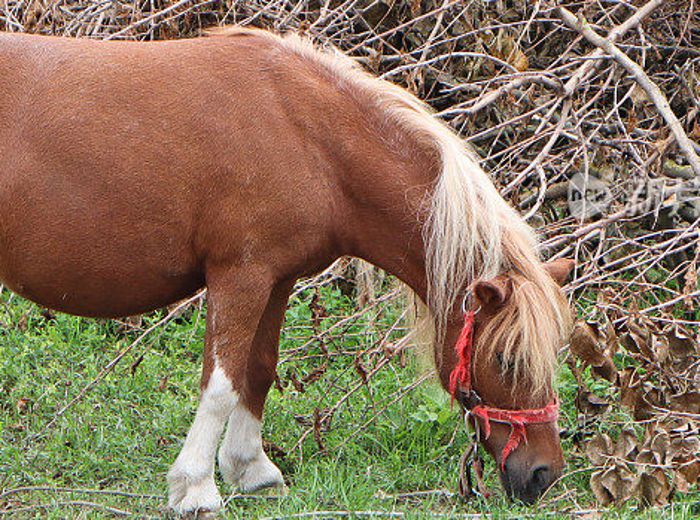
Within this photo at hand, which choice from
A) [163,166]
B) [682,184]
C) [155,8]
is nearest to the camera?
[163,166]

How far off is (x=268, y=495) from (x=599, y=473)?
3.95ft

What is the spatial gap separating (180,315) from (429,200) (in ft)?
13.5

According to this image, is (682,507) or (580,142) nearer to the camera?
(682,507)

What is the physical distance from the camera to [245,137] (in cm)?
737

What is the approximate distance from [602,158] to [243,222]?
2.77m

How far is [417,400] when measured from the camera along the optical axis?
369 inches

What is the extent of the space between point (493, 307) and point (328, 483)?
3.76ft

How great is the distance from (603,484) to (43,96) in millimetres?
2106

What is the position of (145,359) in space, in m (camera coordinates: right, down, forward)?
(-0.90, 0.44, 10.65)

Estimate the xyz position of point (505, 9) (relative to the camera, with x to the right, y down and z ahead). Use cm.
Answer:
(72, -116, 1115)

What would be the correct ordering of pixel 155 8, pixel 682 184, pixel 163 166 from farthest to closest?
pixel 155 8, pixel 682 184, pixel 163 166

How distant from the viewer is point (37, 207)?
7.33 meters

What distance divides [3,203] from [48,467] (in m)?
1.77

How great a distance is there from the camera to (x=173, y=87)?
7487 mm

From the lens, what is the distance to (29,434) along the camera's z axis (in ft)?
30.9

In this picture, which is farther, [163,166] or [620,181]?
[620,181]

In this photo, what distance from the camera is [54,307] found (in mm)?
7818

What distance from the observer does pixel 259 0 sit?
1057 centimetres

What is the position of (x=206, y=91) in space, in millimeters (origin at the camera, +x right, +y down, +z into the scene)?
(-447, -523, 7473)

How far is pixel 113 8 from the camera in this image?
404 inches

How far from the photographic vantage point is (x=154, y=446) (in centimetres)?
907

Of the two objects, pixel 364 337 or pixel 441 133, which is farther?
pixel 364 337
